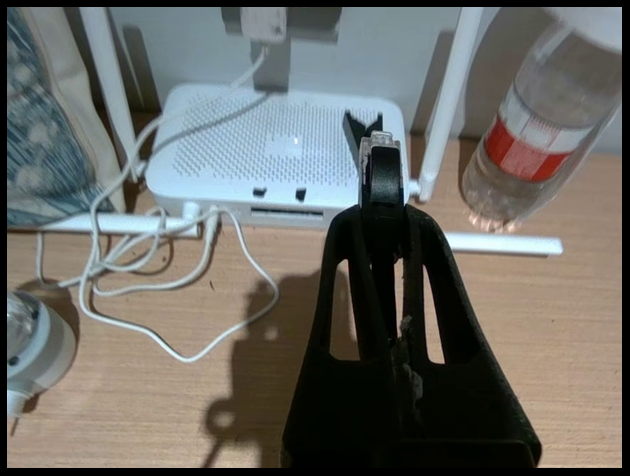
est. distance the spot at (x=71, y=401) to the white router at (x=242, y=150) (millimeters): 209
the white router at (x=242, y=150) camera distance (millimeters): 367
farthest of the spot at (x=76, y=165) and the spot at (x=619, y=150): spot at (x=619, y=150)
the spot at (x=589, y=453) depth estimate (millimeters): 284
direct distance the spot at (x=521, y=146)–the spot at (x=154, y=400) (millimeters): 297
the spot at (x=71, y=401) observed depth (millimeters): 297
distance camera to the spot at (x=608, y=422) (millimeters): 295
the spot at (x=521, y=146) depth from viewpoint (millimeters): 314
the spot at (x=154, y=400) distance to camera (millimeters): 299
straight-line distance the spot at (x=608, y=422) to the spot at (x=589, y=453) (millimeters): 27
